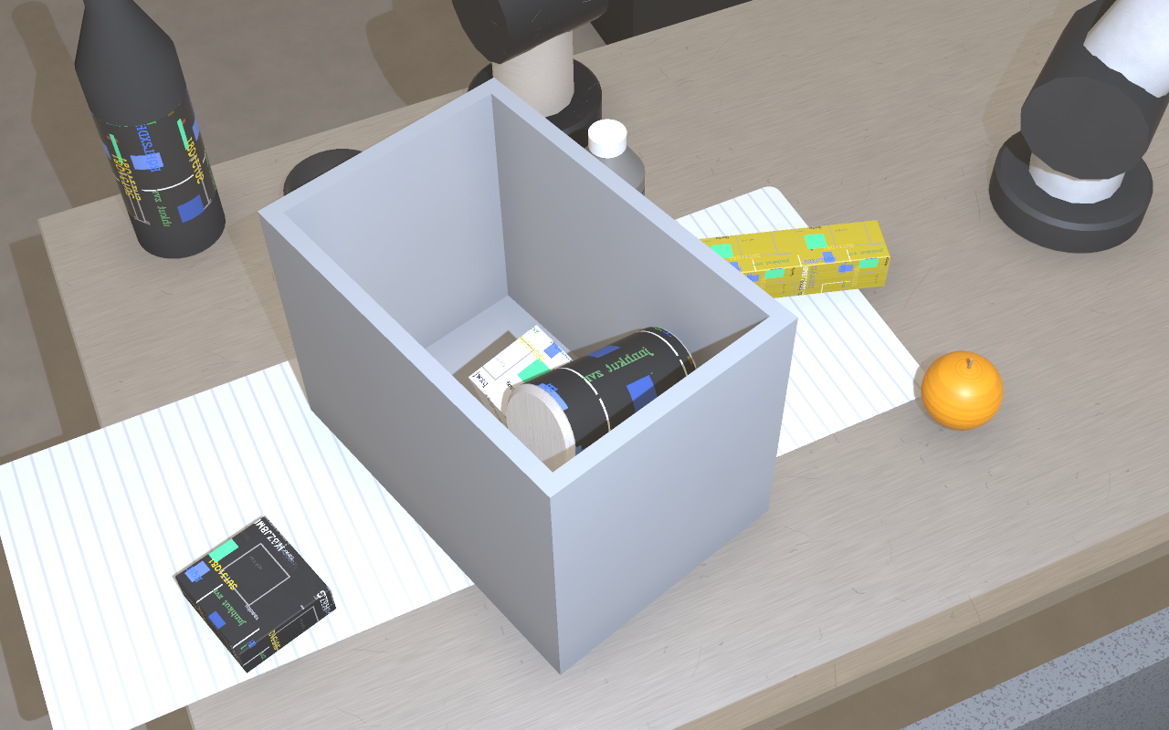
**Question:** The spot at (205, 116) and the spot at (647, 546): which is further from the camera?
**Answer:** spot at (205, 116)

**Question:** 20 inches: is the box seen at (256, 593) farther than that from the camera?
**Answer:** yes

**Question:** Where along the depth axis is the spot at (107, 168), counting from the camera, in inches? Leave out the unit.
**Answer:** 93.5

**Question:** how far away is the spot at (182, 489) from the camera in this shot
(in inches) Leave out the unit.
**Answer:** 43.1

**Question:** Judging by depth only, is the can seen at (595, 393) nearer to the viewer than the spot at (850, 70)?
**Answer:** yes

